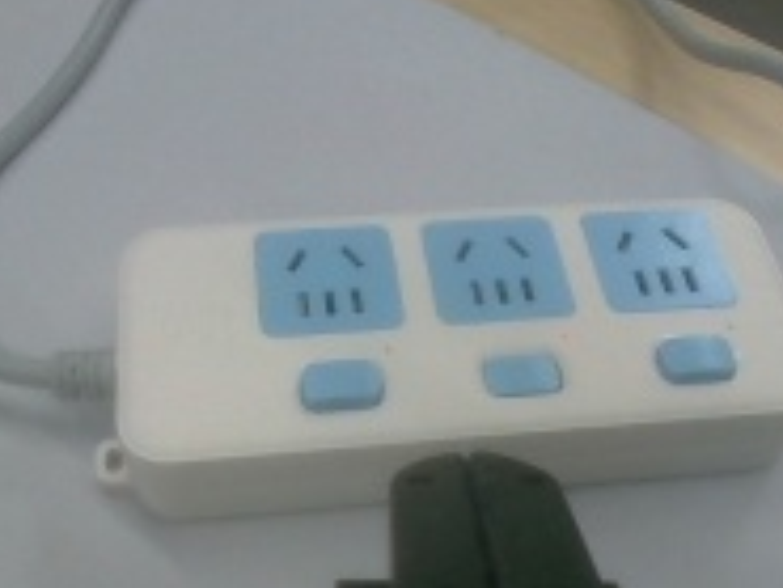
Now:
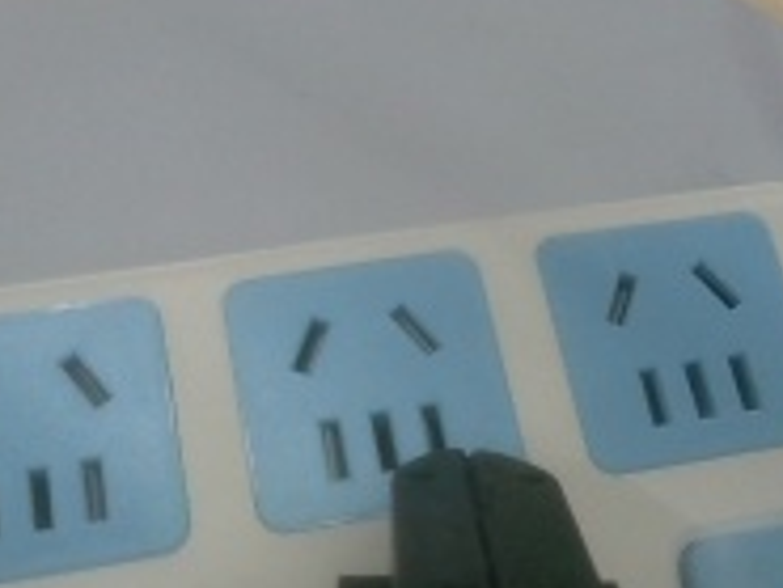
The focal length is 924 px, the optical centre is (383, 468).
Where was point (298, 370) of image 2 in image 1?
[458, 260]
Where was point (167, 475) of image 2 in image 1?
[392, 297]
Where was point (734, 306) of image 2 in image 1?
[685, 248]
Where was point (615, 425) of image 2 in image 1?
[621, 292]
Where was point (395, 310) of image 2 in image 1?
[507, 239]
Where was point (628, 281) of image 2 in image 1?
[628, 234]
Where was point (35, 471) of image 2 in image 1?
[328, 291]
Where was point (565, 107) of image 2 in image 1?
[597, 188]
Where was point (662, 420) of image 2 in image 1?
[645, 293]
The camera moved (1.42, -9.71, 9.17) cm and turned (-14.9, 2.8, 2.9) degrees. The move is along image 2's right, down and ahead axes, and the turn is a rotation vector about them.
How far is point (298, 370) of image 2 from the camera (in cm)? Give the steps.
Same point in image 1: (458, 260)
Lens distortion: small
With the camera's turn undone = (458, 260) rotated by (14.9, -2.8, -2.9) degrees = (400, -17)
Shift in y = -17 - 370 = -387 px
Pixels from centre = -17 - 468 = -485 px
Depth = (focal length * move down - pixels from centre * move ahead) / shift = (924 * (-9.71) - (-485) * 9.17) / (-387) = (-8972.04 - (-4447.45)) / (-387) = -4524.59 / (-387) = 11.7 cm
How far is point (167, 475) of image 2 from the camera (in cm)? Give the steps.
Same point in image 1: (392, 297)
Lens distortion: small
With the camera's turn undone = (392, 297) rotated by (14.9, -2.8, -2.9) degrees = (329, 30)
Shift in y = 30 - 475 = -445 px
Pixels from centre = 30 - 468 = -438 px
Depth = (focal length * move down - pixels from centre * move ahead) / shift = (924 * (-9.71) - (-438) * 9.17) / (-445) = (-8972.04 - (-4016.46)) / (-445) = -4955.58 / (-445) = 11.1 cm
